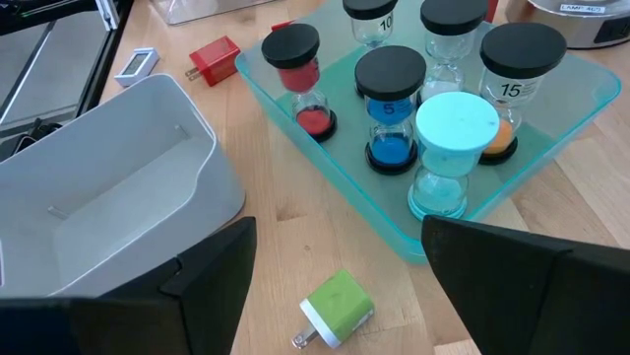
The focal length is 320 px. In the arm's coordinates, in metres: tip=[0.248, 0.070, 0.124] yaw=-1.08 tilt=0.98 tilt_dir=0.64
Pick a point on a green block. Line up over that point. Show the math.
Green block: pixel (335, 303)
Where the gripper would land: (370, 305)
Gap right in the image ≈ -0.021 m
Gap up in the image ≈ 0.002 m
Image right, in the arm's axes = (cos(yaw), sin(yaw)) = (cos(-1.08), sin(-1.08)) = (0.471, -0.882)
Image up, in the arm's axes = (-sin(yaw), cos(yaw)) = (0.882, 0.471)
Move = gap right * image right + gap up * image up = -0.021 * (0.471, -0.882) + 0.002 * (0.882, 0.471) = (-0.008, 0.019) m
Target = tip + move = (0.248, 0.070) + (-0.008, 0.019) = (0.240, 0.089) m
Length of the move = sqrt((-0.008)^2 + 0.019^2) = 0.021 m
Lined up before the move (within 0.02 m)? 0.021 >= 0.02, so no
